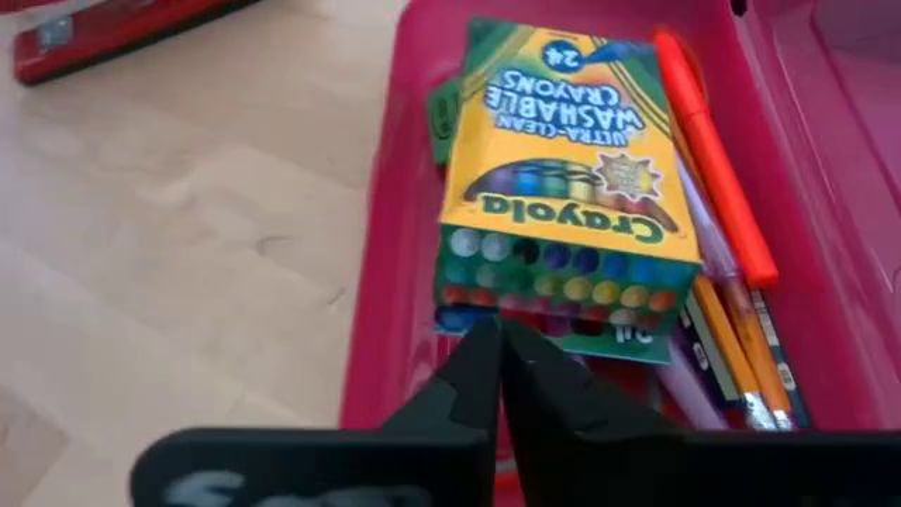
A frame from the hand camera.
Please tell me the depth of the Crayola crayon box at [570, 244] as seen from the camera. 11.7 centimeters
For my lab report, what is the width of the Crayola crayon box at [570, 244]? 6.8 centimeters
